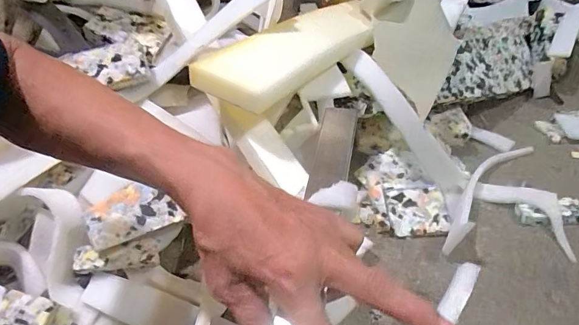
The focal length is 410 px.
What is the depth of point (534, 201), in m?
0.653
